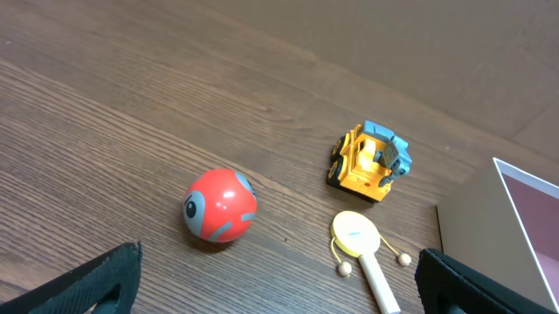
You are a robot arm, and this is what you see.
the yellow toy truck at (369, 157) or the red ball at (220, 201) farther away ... The yellow toy truck
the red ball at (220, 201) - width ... 55 millimeters
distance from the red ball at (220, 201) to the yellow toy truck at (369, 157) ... 165 millimeters
